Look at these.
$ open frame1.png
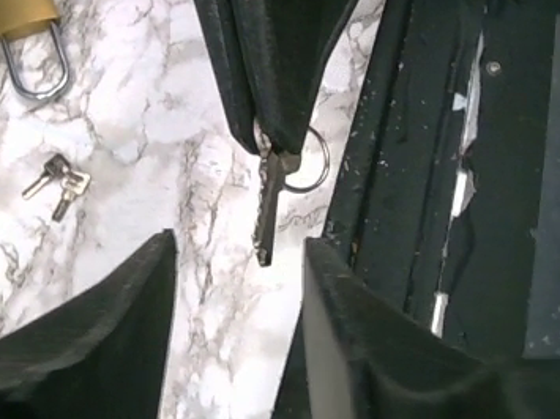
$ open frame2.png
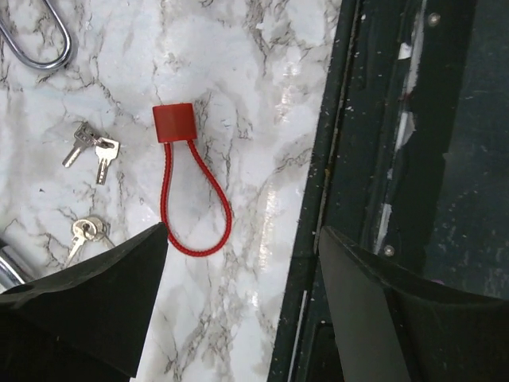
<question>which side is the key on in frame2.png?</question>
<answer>left</answer>
